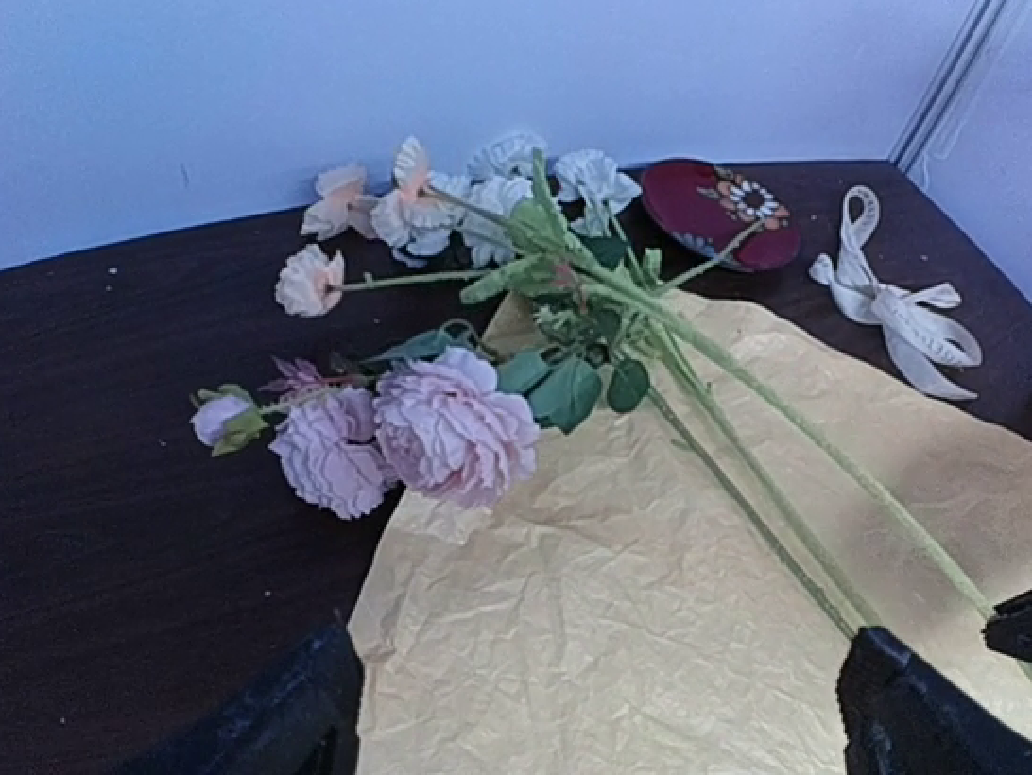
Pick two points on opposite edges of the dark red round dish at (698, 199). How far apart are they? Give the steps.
True size ≈ 15.4 cm
Edges: (643, 175), (796, 252)
Size in the image = √((796 − 643)² + (252 − 175)²) = 171 px
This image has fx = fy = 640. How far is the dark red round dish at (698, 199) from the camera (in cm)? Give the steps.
Distance from the camera = focal length × true size ÷ size in the image = 640 × 15.4 ÷ 171 = 57.6 cm
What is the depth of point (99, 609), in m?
0.230
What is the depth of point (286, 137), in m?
0.416
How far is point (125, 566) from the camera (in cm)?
24.9
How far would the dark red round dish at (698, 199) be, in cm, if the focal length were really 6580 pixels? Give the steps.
Distance from the camera = focal length × true size ÷ size in the image = 6580 × 15.4 ÷ 171 = 592.6 cm
